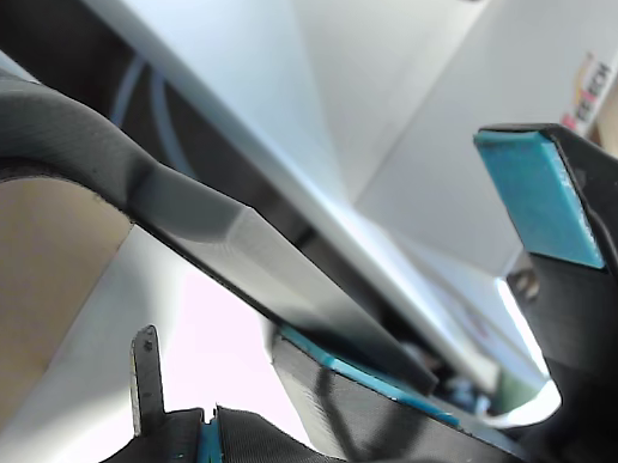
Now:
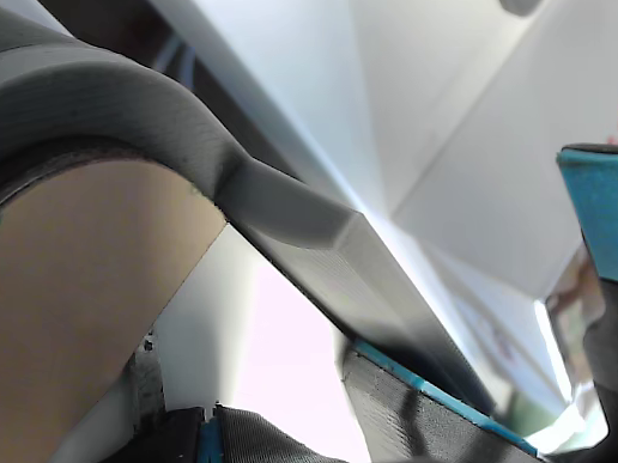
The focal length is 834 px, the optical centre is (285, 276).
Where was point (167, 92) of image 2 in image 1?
[70, 112]
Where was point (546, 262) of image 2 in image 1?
[506, 240]
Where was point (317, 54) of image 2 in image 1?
[264, 54]
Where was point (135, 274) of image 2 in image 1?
[54, 276]
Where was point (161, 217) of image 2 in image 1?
[71, 224]
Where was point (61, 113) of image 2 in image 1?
out of view
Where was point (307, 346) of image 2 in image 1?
[232, 333]
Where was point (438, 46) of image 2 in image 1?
[388, 36]
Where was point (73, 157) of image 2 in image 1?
out of view
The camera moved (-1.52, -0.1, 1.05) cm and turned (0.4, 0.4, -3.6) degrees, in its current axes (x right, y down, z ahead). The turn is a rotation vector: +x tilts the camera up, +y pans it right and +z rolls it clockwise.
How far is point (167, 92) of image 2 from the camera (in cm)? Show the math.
Match in image 1: (70, 112)
Lens distortion: too large to triangulate
Depth: about 10.4 cm
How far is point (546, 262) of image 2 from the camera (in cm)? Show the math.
Match in image 1: (506, 240)
Lens distortion: too large to triangulate
Depth: about 30.0 cm
